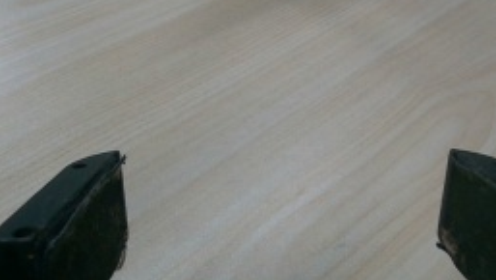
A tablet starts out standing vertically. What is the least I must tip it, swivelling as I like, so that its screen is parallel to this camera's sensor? 52°
